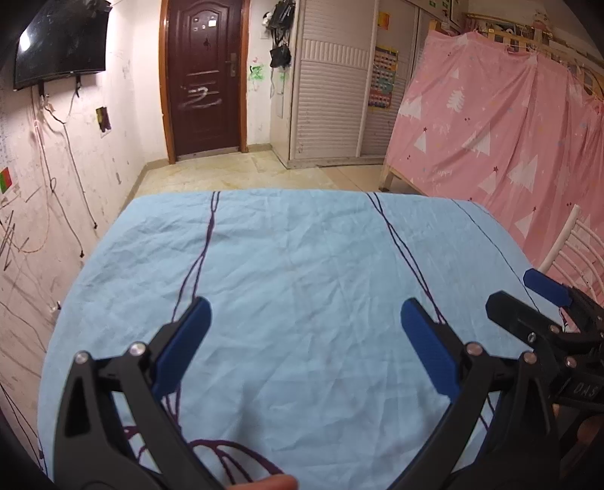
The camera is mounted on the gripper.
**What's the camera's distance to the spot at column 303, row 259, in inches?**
Roughly 8.2 in

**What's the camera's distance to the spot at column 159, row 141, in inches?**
Roughly 77.4 in

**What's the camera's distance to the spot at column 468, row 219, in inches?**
Roughly 11.6 in

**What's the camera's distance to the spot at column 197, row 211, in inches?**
Roughly 9.7 in

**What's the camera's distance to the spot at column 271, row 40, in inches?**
Roughly 66.5 in

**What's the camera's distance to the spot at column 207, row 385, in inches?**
Roughly 4.4 in

